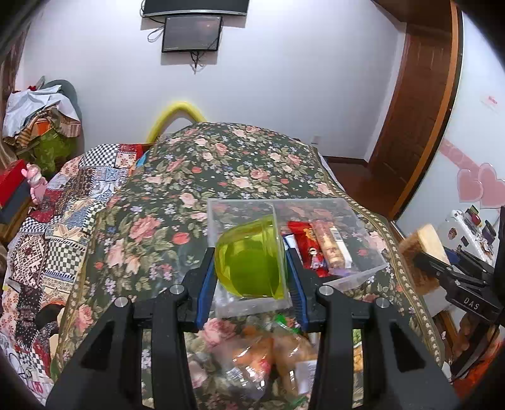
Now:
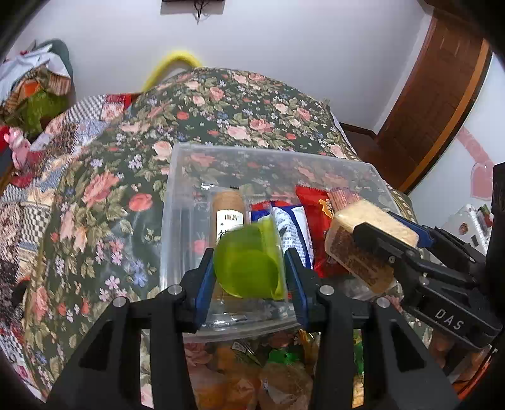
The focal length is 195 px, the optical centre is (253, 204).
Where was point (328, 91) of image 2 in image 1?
[317, 128]
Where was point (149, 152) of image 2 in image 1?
[178, 201]
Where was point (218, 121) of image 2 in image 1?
[225, 174]
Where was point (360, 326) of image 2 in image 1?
on the gripper
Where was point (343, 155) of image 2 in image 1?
[329, 190]
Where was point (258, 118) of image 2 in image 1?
[257, 168]
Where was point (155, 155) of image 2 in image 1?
[182, 203]
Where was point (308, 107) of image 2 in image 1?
[298, 152]
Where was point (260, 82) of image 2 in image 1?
[256, 134]
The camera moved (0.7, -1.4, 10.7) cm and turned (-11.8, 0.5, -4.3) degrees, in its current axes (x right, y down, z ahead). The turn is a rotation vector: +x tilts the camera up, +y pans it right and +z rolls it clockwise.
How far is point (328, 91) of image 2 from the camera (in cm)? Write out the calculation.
In image 1: (317, 128)
Lens distortion: too large to triangulate
Estimated depth ≈ 146.1 cm
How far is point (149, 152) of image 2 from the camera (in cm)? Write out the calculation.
In image 1: (178, 201)
Lens distortion: too large to triangulate
Estimated depth ≈ 26.3 cm
